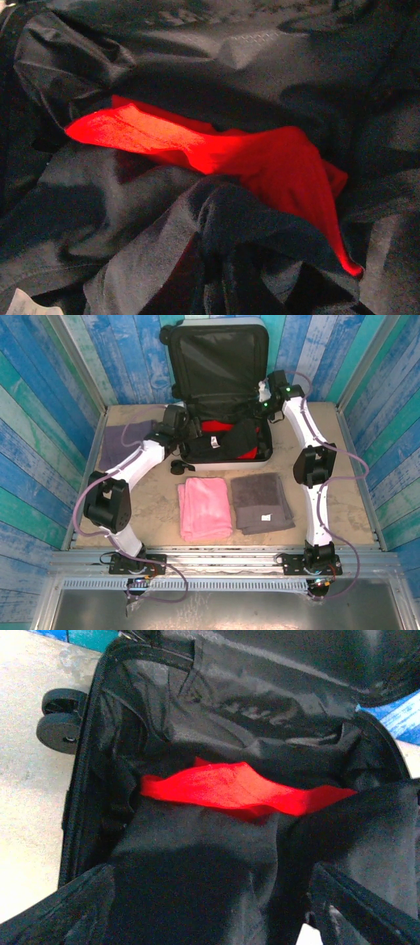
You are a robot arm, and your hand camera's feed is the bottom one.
With 9.3 cm more along my pointing direction, would I still be short of the red cloth at (236, 791)? yes
Given the gripper's current pointing direction, how far ahead of the fingertips is the black garment at (197, 859) (cm)? 8.0 cm
Can you confirm the jaws are lined up with the black garment at (197, 859) to within 5 cm? no
By how much, and which way, is the red cloth at (236, 791) off to the side of the gripper (cm)? 2.4 cm right
